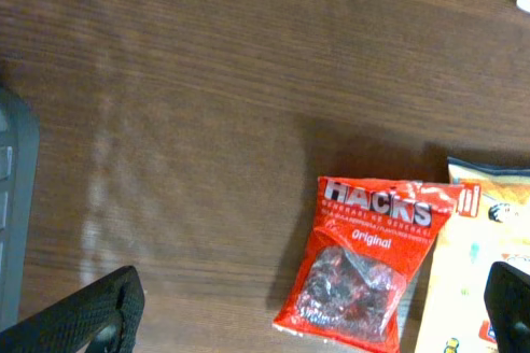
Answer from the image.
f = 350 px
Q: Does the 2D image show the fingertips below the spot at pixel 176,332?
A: Nope
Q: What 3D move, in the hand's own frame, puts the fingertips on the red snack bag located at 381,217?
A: Right: 5.1 cm, down: 9.0 cm, forward: 15.7 cm
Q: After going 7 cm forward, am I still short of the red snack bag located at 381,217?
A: Yep
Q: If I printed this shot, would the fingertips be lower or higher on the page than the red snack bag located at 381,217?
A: Lower
